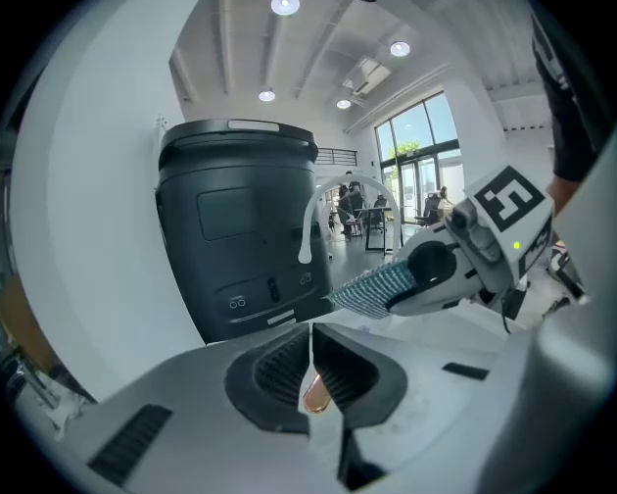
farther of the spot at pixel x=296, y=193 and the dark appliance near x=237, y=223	spot at pixel x=296, y=193
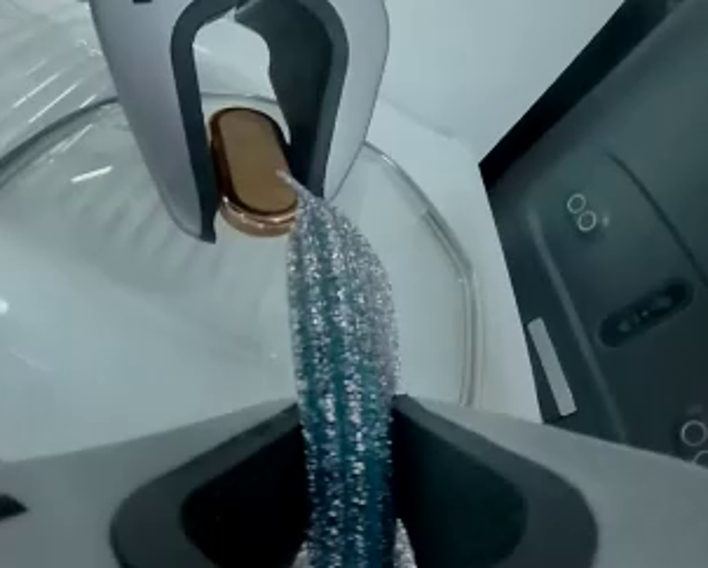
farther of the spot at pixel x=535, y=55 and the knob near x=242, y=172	spot at pixel x=535, y=55
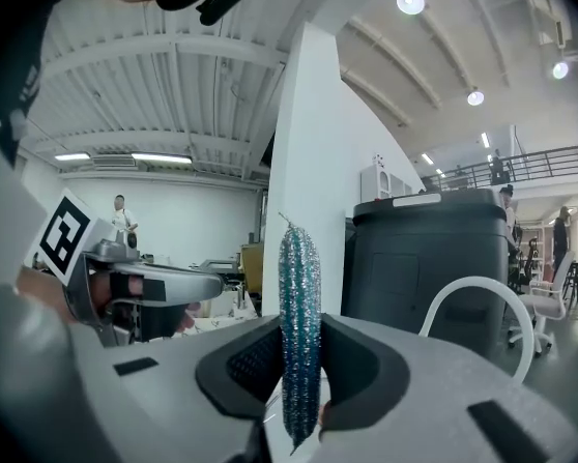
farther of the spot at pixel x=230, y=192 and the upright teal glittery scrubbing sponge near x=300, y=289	spot at pixel x=230, y=192
